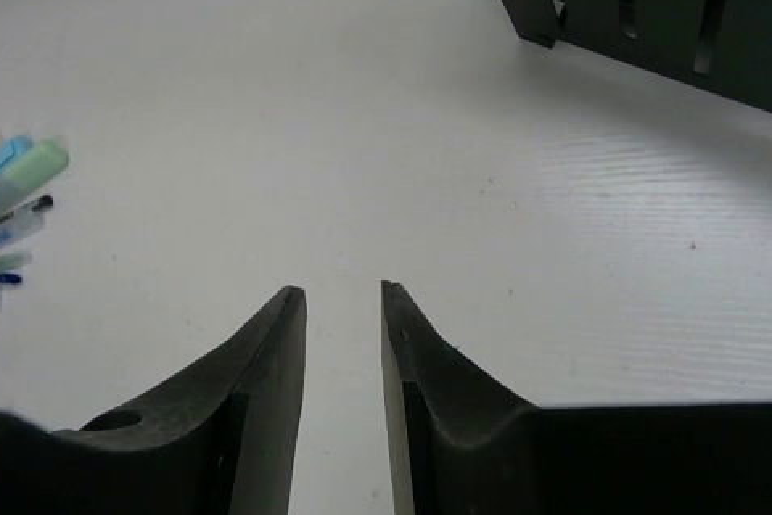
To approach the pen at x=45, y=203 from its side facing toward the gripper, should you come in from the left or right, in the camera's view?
Right.

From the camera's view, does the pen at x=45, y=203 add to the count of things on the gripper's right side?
No.

